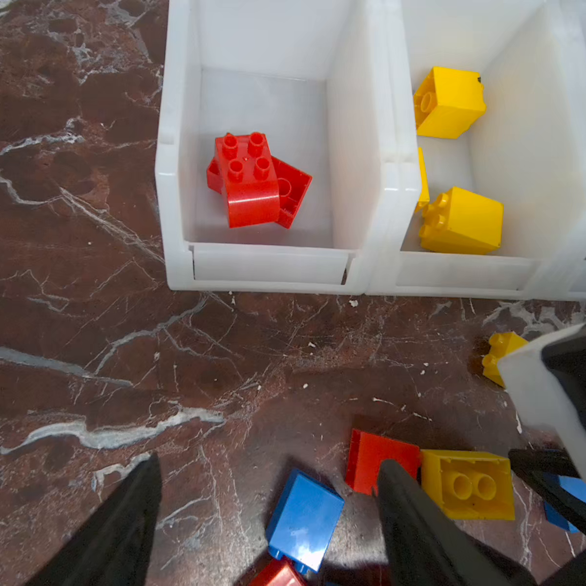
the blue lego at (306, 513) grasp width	1.4 in
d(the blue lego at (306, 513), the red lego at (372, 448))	2.1 in
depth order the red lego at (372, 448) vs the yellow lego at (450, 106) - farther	The yellow lego
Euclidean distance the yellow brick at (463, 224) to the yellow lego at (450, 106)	3.5 in
